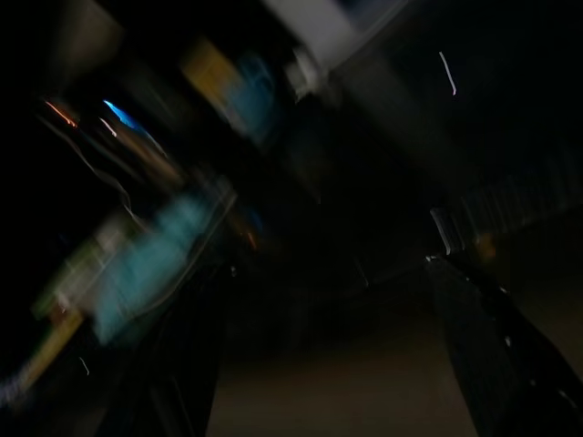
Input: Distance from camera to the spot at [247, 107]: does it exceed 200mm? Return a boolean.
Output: true
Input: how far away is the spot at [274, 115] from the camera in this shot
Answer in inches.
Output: 22.1in
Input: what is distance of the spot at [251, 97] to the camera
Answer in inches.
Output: 21.8in
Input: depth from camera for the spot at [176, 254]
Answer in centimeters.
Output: 43.1cm
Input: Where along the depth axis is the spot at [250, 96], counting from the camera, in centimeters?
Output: 55.2cm
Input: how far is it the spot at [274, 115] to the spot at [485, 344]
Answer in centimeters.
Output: 52.1cm
